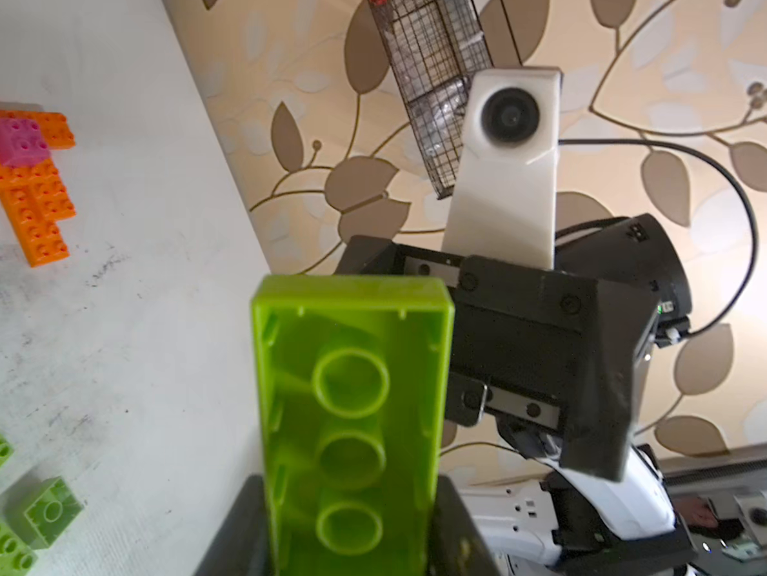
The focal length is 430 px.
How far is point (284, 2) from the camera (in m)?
0.705
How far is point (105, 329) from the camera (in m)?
0.419
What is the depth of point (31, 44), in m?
0.437
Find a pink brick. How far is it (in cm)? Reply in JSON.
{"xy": [17, 143], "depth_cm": 35.3}
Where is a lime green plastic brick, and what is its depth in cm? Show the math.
Location: (366, 556)
Edge pixels: (262, 435), (439, 438)
Apparent span = sqrt((439 - 262)**2 + (438 - 435)**2) = 177 px
Real span ~ 3.1 cm
Depth = focal length * real span / apparent span = 430 * 3.1 / 177 = 7.5 cm
